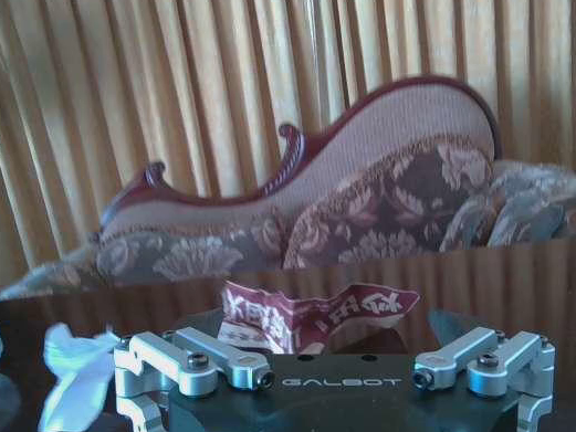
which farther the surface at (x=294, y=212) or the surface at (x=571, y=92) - the surface at (x=571, y=92)
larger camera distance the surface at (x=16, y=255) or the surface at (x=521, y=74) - the surface at (x=16, y=255)
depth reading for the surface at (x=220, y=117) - 7.3 feet
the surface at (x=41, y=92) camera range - 7.6 feet
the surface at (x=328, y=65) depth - 7.0 feet
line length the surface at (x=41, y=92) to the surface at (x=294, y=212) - 5.2 feet
